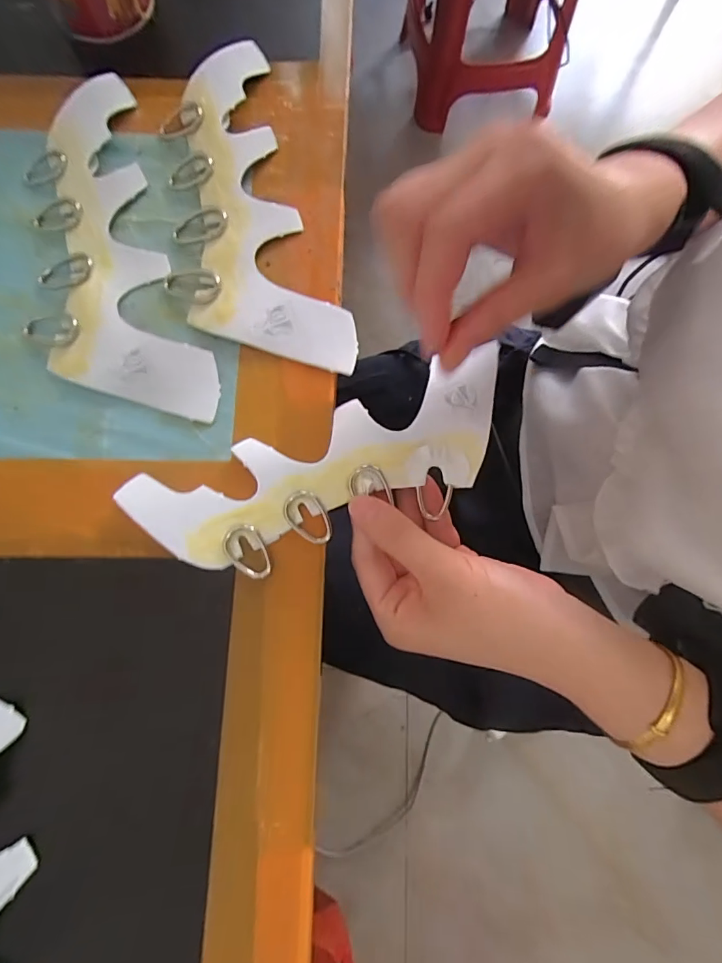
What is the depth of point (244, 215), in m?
0.263
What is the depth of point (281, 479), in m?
0.242
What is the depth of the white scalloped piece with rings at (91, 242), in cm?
26.4
